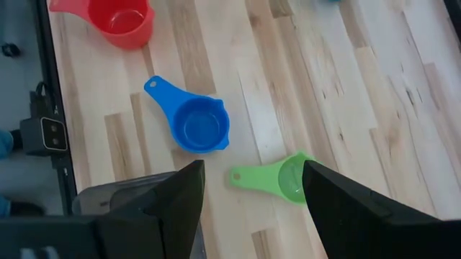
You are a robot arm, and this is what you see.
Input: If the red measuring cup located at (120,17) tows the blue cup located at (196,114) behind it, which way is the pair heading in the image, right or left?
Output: left
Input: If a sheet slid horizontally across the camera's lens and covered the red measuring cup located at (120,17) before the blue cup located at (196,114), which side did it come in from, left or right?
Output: left
